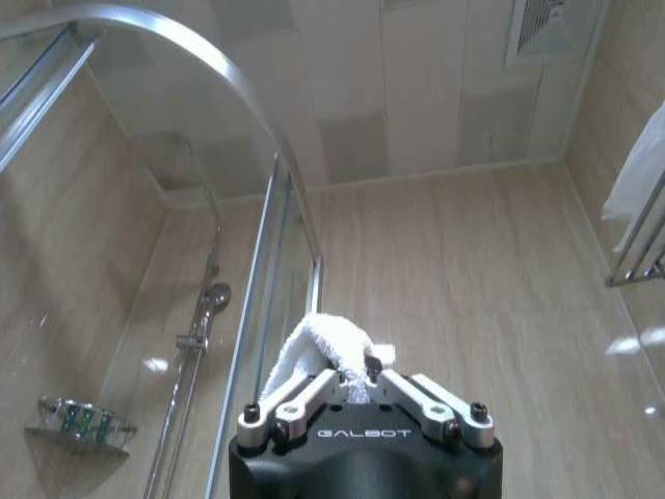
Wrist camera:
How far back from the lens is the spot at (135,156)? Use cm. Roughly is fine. Around 157 centimeters
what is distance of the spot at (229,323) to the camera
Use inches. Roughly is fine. Around 55 inches
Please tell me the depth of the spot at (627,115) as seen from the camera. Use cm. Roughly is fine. Around 111 centimeters
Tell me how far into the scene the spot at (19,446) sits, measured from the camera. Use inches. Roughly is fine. Around 42 inches
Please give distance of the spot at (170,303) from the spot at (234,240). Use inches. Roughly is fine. Around 14 inches
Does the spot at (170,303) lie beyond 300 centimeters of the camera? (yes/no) No
